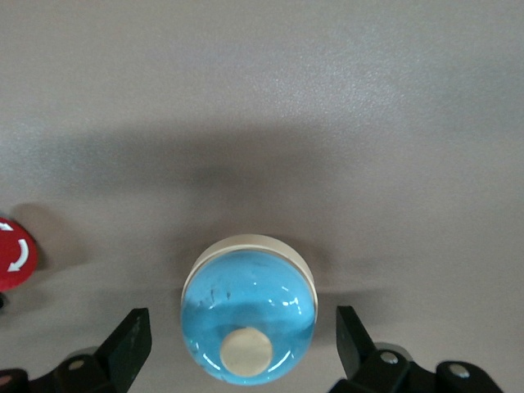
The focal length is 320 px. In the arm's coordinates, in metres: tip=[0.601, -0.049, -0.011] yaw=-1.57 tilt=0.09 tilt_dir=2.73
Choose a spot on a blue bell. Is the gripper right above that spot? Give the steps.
Blue bell: at (248, 316)
Going straight down, the gripper lands at: (243, 313)
Gap right in the picture: about 0.006 m
Gap up in the picture: about 0.022 m
Picture right, in the arm's axes = (cos(yaw), sin(yaw)) = (cos(-1.57), sin(-1.57)) = (0.001, -1.000)
Picture up, in the arm's axes = (-sin(yaw), cos(yaw)) = (1.000, 0.001)
Move = gap right * picture right + gap up * picture up = 0.006 * (0.001, -1.000) + 0.022 * (1.000, 0.001) = (0.022, -0.006) m
New position = tip + move = (0.601, -0.049) + (0.022, -0.006) = (0.623, -0.055) m
Length of the move = sqrt(0.022^2 + (-0.006)^2) = 0.023 m
Lined up (within 0.02 m)? 0.023 >= 0.02, so no
